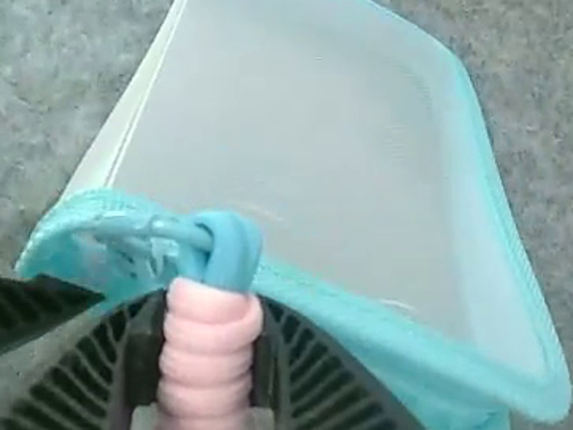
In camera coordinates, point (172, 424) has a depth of 12.0 centimetres.
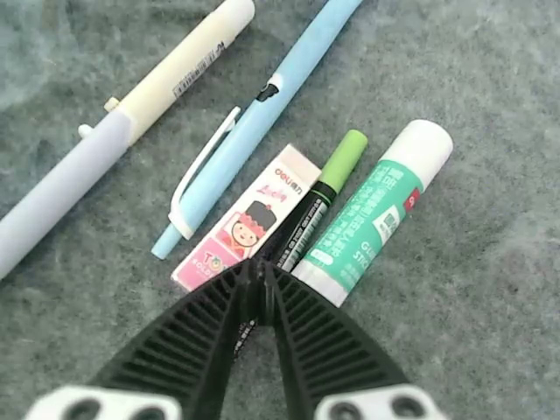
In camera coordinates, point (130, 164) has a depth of 13.9 centimetres.
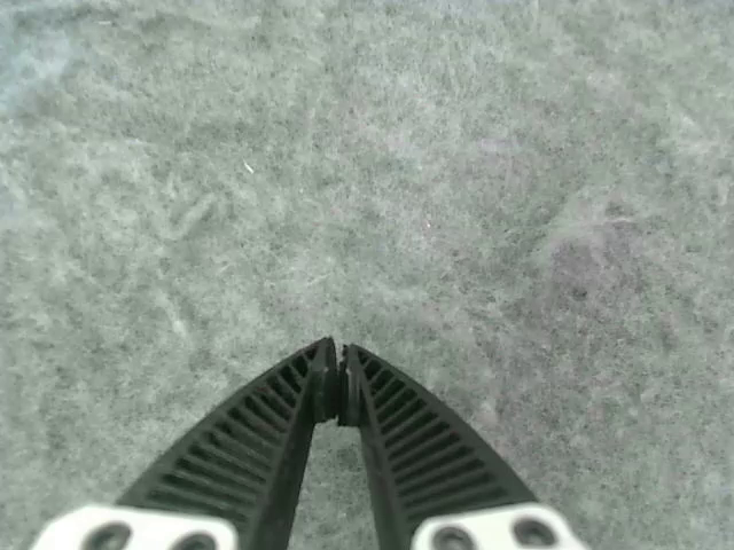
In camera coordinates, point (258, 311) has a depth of 13.9 centimetres.
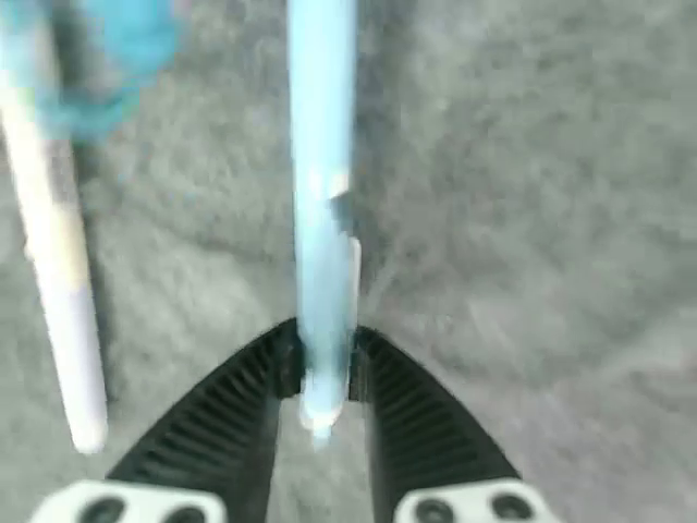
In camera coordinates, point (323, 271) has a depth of 11.2 centimetres.
